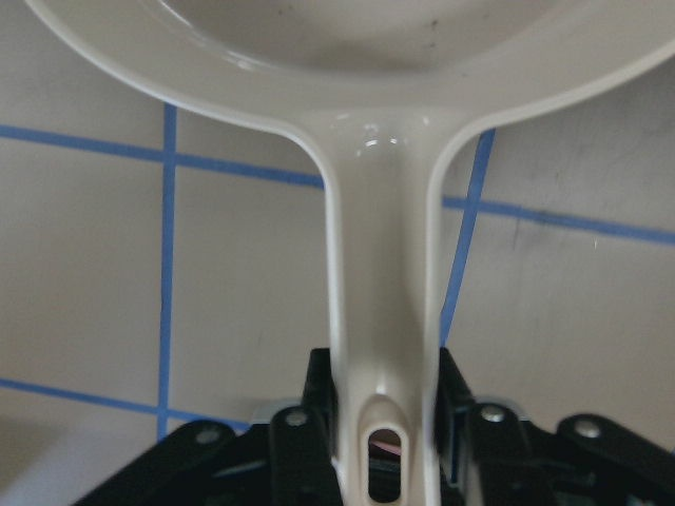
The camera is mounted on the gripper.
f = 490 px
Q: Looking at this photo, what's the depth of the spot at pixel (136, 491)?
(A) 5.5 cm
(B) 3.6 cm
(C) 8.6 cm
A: (C) 8.6 cm
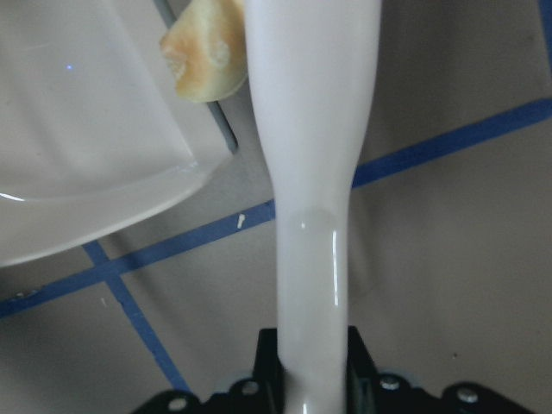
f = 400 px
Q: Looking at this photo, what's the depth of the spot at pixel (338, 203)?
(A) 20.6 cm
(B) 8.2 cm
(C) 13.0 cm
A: (C) 13.0 cm
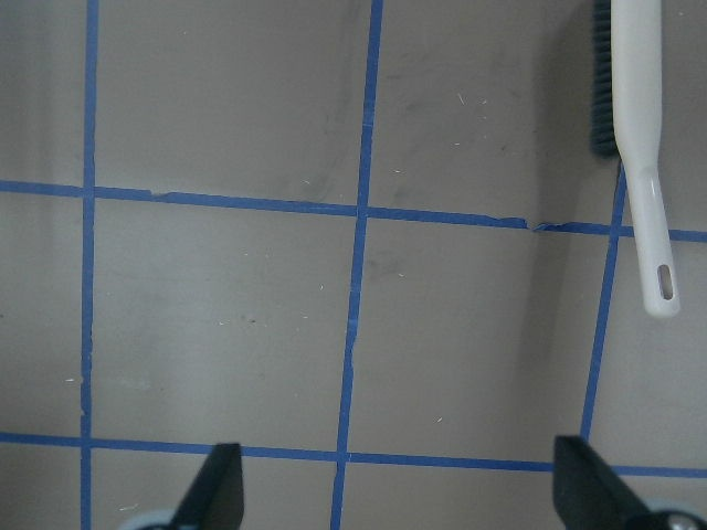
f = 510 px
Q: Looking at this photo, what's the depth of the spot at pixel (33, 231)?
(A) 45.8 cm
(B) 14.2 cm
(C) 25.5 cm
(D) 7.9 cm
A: (A) 45.8 cm
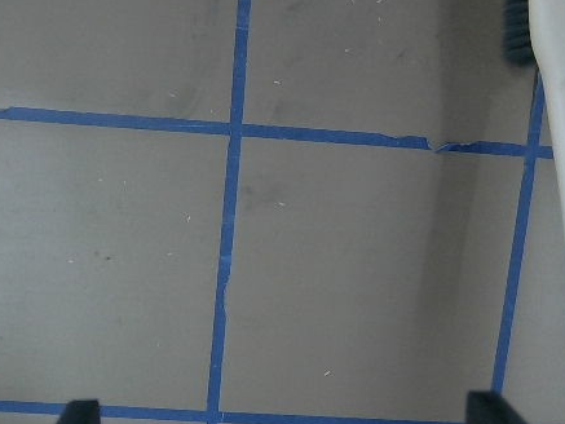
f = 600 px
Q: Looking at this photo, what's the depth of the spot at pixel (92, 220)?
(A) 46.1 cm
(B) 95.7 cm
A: (A) 46.1 cm
